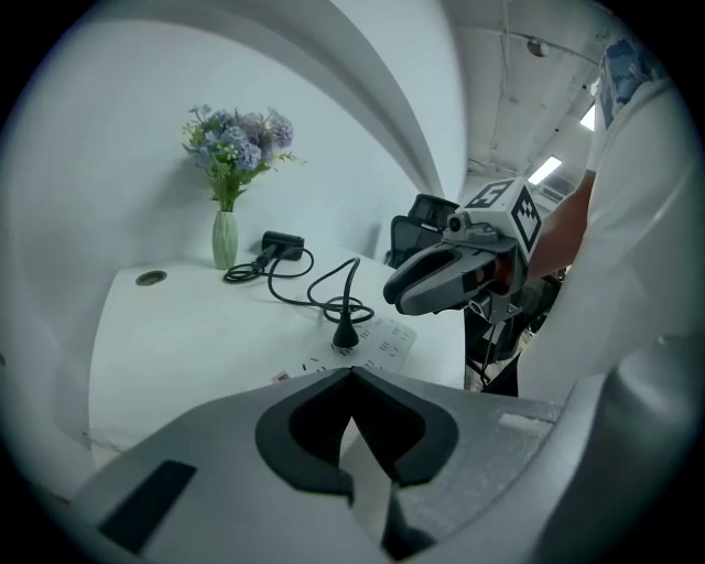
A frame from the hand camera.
1. What distance separates the point at [349, 317] from the point at [250, 187], in meters? Leave out the unit.
0.476
2. What distance separates the point at [463, 282] from the point at [340, 155], in meters? Leave out the unit.
0.722
3. What distance separates the point at [392, 201] from the point at [407, 253], in meters? Leave out the unit.
0.413
